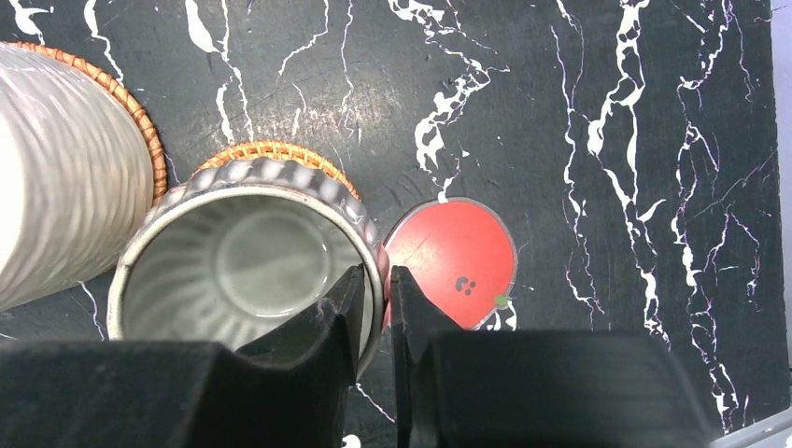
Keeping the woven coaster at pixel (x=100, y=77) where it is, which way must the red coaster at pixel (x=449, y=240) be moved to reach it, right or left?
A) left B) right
A
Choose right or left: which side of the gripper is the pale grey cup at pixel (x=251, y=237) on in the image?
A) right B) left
B
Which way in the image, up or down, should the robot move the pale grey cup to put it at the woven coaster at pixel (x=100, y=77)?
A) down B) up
B
